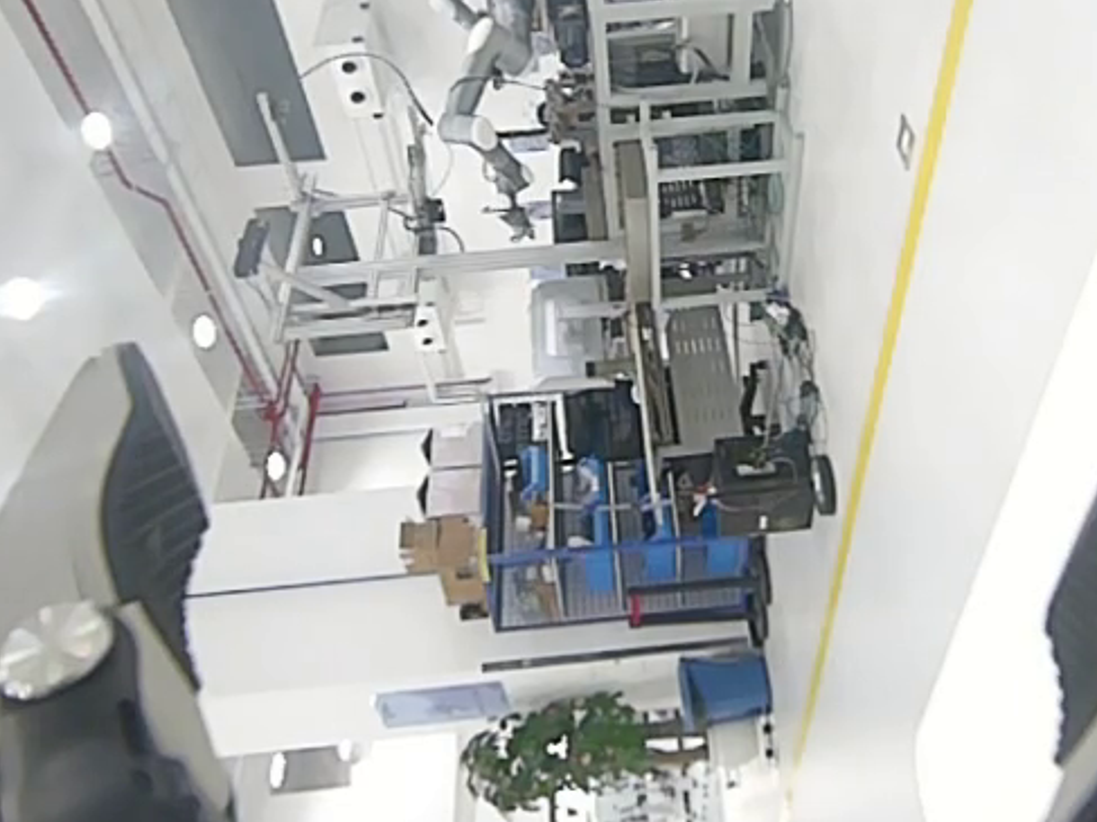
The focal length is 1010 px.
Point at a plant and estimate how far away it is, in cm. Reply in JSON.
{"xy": [584, 739], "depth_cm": 574.1}
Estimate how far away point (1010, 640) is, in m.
0.614
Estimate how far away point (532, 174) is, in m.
4.476
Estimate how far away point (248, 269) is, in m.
4.441
